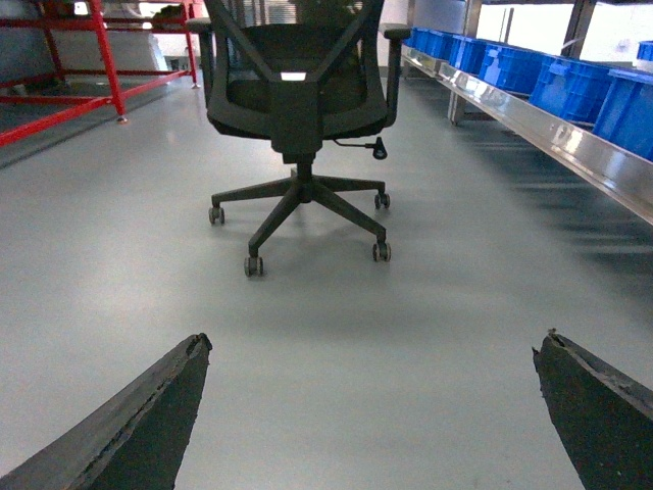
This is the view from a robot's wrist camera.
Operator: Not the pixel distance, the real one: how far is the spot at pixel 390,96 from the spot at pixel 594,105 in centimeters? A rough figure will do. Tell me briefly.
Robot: roughly 61 centimetres
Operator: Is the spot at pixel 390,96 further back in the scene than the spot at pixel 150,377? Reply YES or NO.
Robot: YES
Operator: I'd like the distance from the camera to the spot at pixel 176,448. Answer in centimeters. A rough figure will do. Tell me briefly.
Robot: Around 9 centimetres.
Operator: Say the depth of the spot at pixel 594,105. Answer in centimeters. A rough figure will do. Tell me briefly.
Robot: The spot at pixel 594,105 sits about 121 centimetres away.
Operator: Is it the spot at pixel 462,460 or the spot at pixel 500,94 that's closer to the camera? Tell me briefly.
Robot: It looks like the spot at pixel 462,460 is nearer.
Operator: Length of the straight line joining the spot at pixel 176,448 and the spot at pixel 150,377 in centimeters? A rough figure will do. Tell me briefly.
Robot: Roughly 2 centimetres in a straight line.
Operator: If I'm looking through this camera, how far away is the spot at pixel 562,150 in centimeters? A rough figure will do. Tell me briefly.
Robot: Around 117 centimetres.
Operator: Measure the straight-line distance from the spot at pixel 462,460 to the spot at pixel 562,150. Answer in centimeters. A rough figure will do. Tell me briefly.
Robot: That's roughly 92 centimetres.
